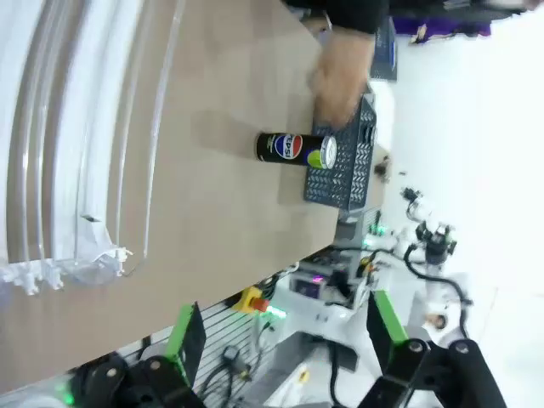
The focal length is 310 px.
> Check whether the dark can measures more than 0.9 inches from side to side.
Yes.
> How long do you think the dark can is?
Approx. 5.7 inches.
> Estimate the distance from the camera to the dark can.
Approx. 20.7 inches.
